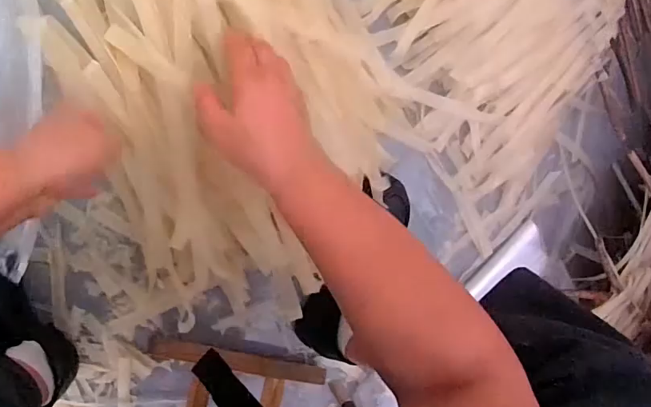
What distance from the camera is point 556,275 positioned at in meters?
0.870

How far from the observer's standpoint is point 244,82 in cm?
38.5

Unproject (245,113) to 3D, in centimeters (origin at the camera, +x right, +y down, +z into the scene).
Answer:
(-6.2, -7.1, 37.8)

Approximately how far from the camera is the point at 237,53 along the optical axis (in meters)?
0.412

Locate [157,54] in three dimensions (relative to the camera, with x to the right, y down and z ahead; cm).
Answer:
(-15.0, -13.7, 41.6)

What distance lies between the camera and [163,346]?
587 millimetres

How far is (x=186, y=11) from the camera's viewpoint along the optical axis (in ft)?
1.345

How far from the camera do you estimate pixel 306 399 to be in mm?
743

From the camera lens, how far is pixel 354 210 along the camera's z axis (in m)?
0.345

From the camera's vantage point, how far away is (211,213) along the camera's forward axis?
493mm

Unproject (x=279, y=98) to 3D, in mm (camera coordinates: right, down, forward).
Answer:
(-36, -83, 382)

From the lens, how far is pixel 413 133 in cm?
62.7
